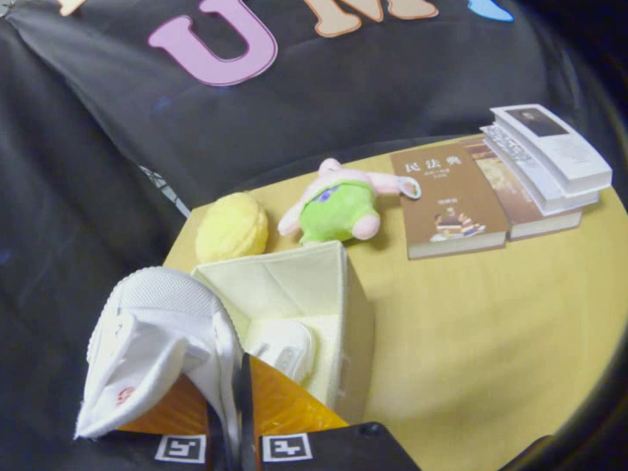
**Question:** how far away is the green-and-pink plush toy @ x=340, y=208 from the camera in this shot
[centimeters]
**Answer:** 44.4 cm

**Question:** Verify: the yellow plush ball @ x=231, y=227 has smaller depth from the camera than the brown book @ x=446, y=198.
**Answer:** No

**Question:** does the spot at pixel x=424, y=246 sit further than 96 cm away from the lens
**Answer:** No

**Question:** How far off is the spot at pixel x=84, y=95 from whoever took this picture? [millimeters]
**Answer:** 618 mm

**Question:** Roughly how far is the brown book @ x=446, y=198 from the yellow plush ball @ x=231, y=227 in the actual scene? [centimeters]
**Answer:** 41.2 cm

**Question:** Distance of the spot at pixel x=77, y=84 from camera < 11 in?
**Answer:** No

